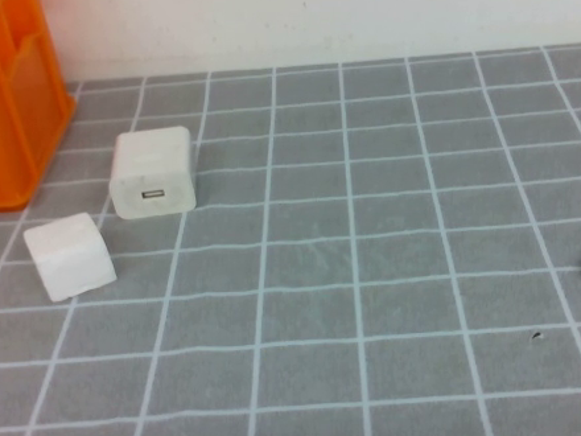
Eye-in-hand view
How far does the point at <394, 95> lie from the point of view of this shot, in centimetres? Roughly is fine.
59cm.
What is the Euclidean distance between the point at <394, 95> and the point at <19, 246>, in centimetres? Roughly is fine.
28cm.
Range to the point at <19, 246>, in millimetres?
477mm.
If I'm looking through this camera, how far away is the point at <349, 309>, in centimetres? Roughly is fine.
40cm.
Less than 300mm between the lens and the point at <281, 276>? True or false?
False.
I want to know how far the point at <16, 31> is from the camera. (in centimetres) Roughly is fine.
54cm.
